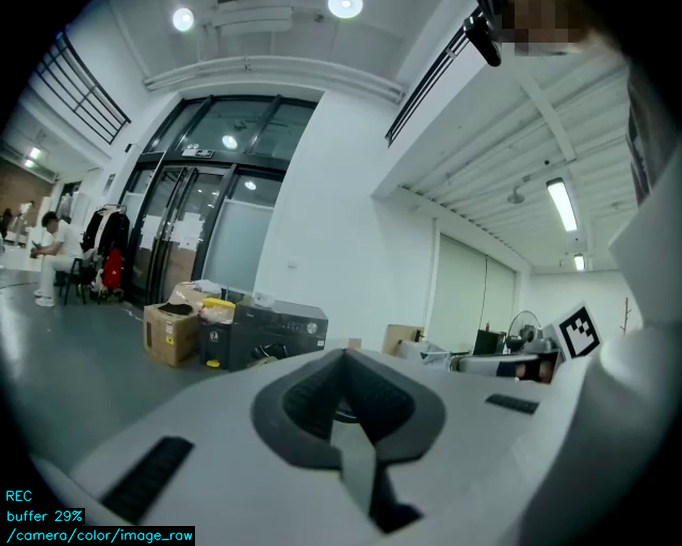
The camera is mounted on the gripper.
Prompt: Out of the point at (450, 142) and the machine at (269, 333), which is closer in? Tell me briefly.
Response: The machine at (269, 333), it seems.

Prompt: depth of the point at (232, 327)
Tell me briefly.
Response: 85 cm or so.

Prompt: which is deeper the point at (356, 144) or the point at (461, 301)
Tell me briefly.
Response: the point at (461, 301)

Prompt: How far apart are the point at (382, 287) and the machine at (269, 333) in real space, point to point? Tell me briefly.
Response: About 150 cm, straight-line.

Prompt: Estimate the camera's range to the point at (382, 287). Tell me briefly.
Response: Its depth is about 203 cm.

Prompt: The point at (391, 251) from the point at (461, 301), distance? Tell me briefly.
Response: That's roughly 182 cm.

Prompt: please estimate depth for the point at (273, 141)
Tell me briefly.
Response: I'd say 226 cm.

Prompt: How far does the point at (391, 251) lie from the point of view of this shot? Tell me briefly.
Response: The depth is 210 cm.

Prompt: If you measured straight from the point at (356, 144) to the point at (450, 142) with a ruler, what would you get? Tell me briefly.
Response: ~144 cm

